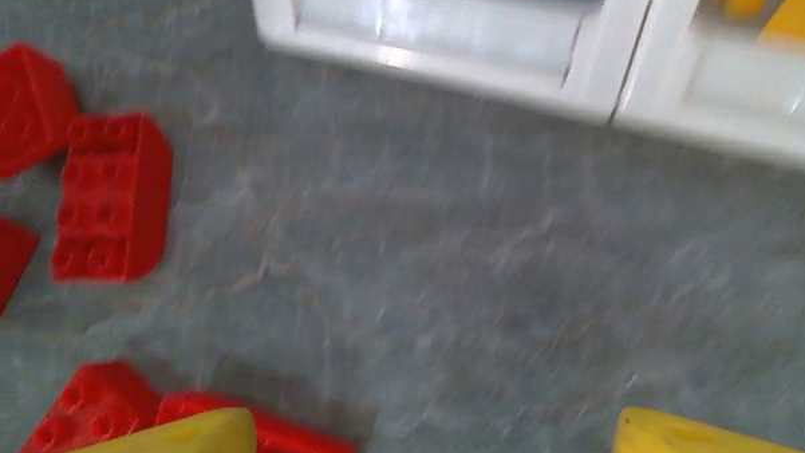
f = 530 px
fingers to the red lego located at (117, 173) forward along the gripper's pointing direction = 4.4 inches
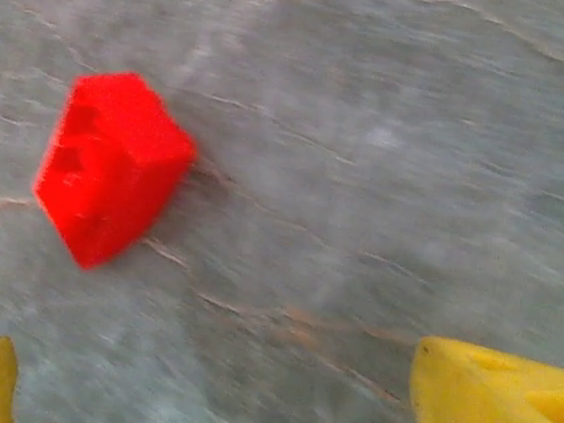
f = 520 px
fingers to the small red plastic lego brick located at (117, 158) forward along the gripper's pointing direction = 1.9 inches
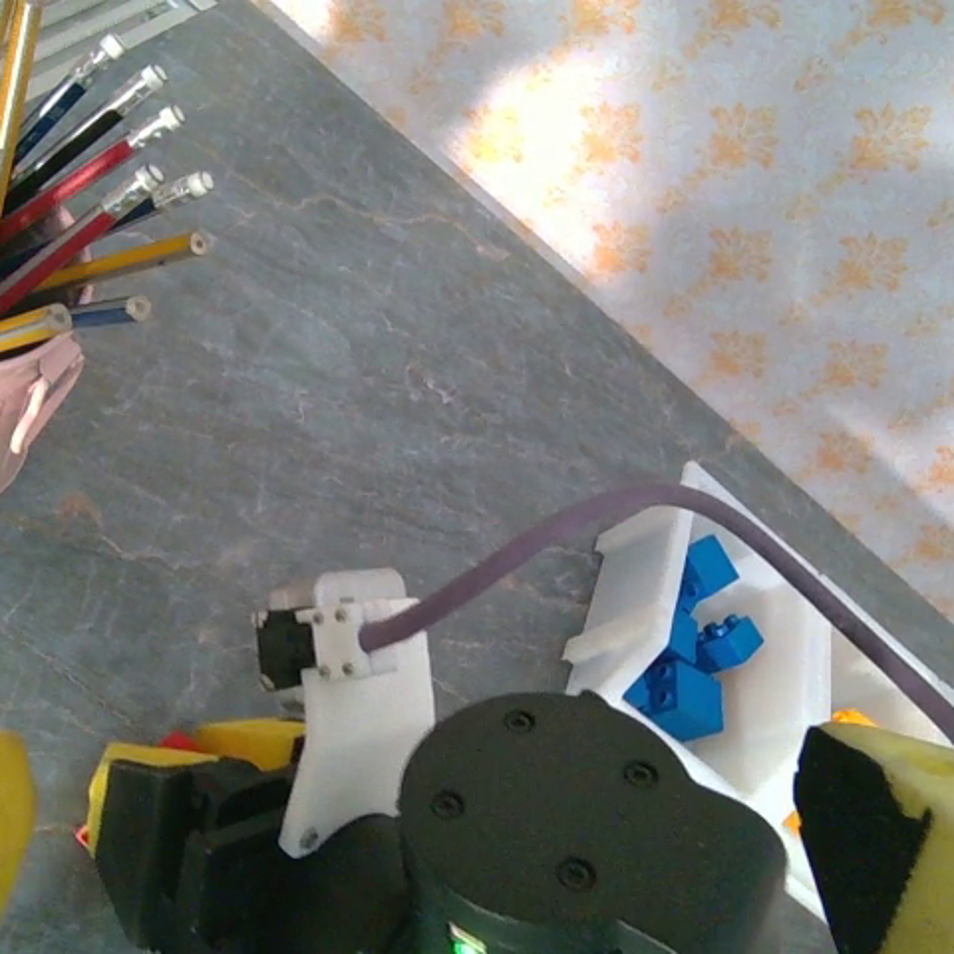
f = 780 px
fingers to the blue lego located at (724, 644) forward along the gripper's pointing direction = 12.5 inches
